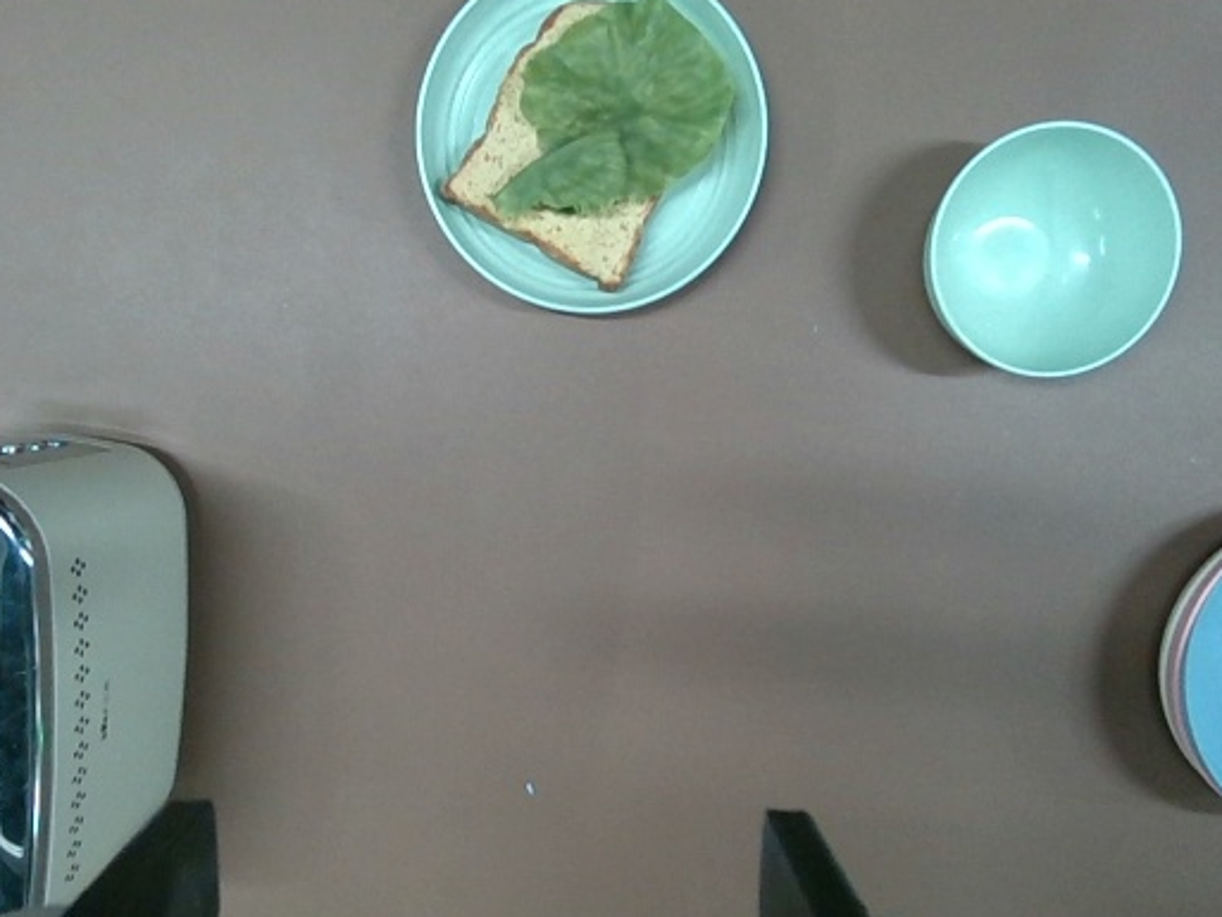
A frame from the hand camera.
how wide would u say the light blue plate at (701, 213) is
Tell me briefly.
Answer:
Approximately 199 millimetres.
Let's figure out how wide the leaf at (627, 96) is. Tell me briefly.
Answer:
Something like 101 millimetres.
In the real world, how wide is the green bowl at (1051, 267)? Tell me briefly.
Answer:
Close to 132 millimetres.
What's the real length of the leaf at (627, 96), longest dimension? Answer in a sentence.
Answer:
My estimate is 148 millimetres.
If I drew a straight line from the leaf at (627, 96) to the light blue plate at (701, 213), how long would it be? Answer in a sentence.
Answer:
It's about 77 millimetres.
